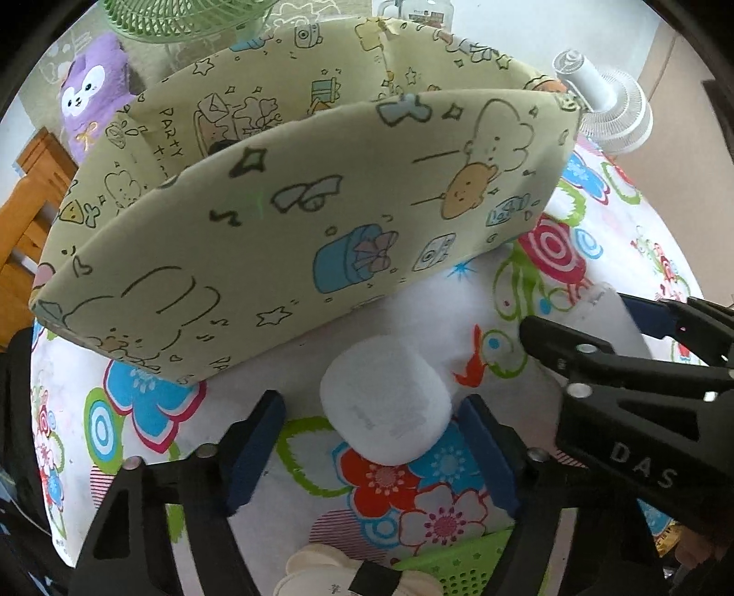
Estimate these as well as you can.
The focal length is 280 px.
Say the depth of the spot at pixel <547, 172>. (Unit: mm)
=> 84 millimeters
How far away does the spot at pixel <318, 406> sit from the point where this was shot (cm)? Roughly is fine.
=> 12 centimeters
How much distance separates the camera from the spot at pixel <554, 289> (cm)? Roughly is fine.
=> 14 centimeters
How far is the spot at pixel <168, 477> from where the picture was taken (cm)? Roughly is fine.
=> 6 centimeters
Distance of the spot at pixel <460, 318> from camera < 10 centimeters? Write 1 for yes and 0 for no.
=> 0
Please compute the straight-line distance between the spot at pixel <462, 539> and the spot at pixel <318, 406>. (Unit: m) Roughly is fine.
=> 0.09 meters
